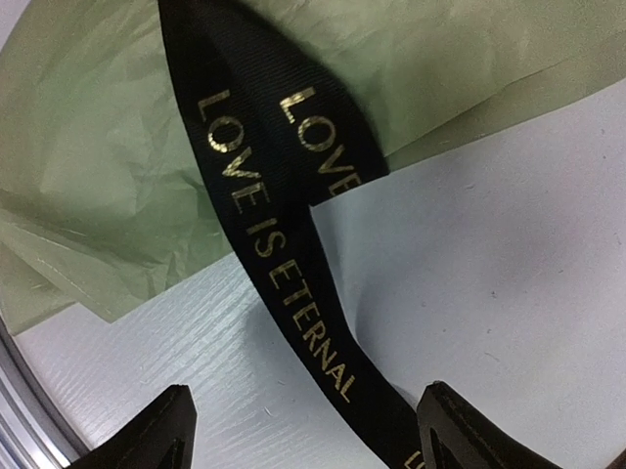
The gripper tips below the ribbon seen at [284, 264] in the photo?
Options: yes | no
yes
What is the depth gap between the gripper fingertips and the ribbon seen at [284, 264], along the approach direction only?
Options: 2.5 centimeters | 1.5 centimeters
2.5 centimeters
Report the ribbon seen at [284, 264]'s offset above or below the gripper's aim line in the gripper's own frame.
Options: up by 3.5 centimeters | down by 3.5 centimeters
up by 3.5 centimeters
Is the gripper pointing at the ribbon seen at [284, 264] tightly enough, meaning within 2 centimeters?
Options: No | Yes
No
